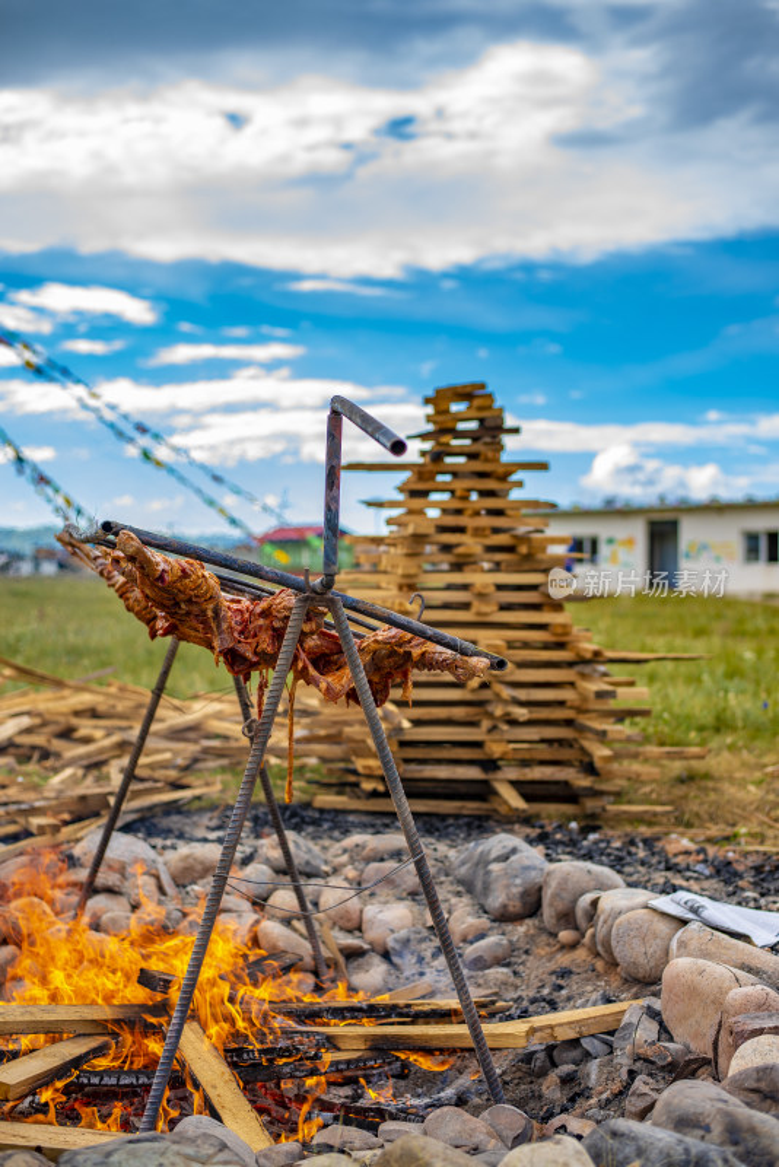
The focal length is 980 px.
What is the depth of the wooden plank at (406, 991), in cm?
494.9
